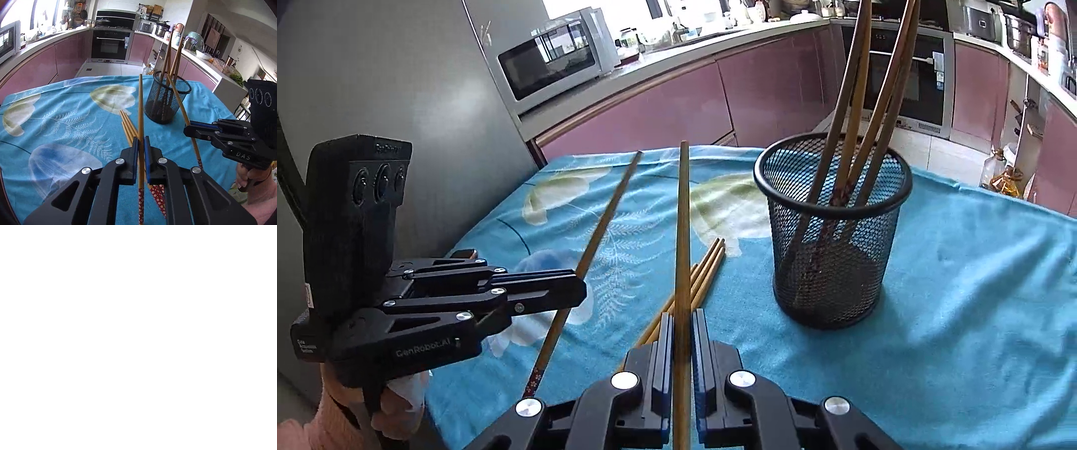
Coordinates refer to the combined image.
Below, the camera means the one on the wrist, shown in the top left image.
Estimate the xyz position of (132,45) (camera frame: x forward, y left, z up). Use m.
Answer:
(1.970, 0.132, 1.391)

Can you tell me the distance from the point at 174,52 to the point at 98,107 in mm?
1218

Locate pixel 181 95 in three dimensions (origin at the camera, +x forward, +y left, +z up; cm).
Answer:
(19.9, -8.1, 3.3)

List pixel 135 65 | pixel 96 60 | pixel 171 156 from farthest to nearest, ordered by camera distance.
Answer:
pixel 135 65 → pixel 96 60 → pixel 171 156

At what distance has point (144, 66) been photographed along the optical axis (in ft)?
7.300

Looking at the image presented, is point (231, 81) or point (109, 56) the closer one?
point (231, 81)

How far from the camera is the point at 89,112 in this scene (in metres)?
0.232

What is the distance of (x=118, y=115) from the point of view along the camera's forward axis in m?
0.247

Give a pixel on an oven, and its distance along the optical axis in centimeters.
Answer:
(110, 44), 188.5 centimeters

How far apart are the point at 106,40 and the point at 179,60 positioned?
2173 mm

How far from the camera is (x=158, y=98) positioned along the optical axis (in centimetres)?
22.4

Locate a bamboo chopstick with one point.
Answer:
(140, 110)

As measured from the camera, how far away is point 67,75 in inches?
44.20

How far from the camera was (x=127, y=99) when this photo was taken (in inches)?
11.50

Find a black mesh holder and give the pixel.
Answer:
(165, 101)

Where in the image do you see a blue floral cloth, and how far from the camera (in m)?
(68, 112), 0.216 m

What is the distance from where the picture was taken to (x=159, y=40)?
1473 mm

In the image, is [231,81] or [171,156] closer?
[171,156]

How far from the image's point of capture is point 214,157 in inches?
8.25

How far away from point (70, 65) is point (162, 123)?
1.448 meters

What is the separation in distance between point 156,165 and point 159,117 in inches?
6.93
